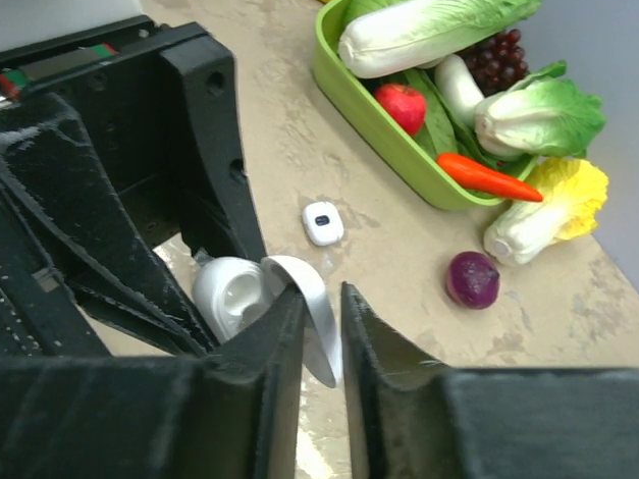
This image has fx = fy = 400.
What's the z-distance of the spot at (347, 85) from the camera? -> The camera is 50.8 centimetres from the spot at (347, 85).
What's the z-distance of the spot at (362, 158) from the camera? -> The camera is 56.1 centimetres from the spot at (362, 158).
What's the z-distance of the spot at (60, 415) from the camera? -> The camera is 3.2 centimetres from the spot at (60, 415).
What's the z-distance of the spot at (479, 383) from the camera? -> The camera is 3.3 centimetres from the spot at (479, 383).
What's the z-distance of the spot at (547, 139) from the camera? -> The camera is 52.7 centimetres from the spot at (547, 139).
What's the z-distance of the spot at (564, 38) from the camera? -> The camera is 57.7 centimetres from the spot at (564, 38).
